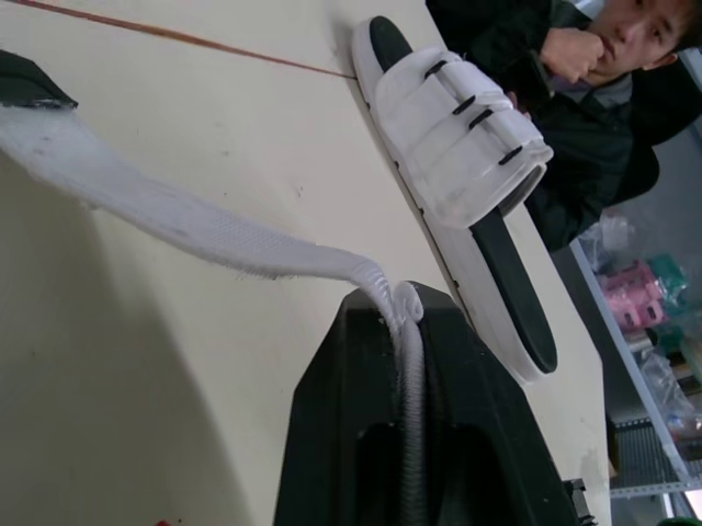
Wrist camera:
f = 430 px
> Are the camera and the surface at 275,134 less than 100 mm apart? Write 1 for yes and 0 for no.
0
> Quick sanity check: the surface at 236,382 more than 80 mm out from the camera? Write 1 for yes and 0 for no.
1
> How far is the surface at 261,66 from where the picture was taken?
~203 mm
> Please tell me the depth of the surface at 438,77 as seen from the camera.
~270 mm
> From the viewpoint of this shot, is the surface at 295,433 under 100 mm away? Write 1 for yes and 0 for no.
1
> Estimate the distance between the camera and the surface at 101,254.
~105 mm
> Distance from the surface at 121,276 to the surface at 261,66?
~137 mm
